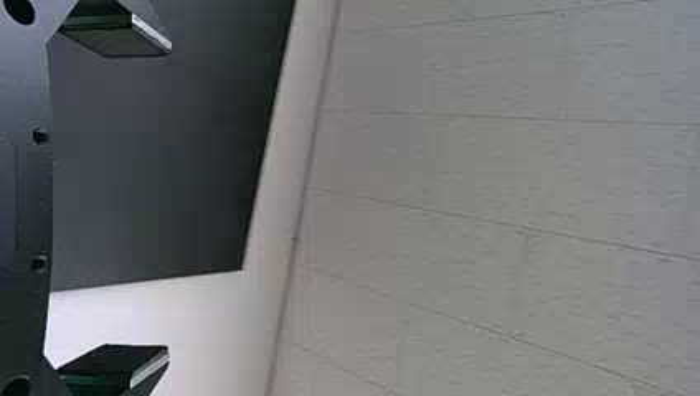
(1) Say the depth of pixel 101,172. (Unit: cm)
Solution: approximately 76.1 centimeters
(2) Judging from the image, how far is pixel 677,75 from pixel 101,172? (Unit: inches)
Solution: approximately 51.3 inches
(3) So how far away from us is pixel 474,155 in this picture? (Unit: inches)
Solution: approximately 40.8 inches
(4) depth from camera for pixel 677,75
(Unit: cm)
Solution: approximately 80.6 centimeters
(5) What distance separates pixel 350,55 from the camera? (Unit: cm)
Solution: approximately 129.1 centimeters
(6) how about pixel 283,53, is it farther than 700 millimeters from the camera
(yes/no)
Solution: yes
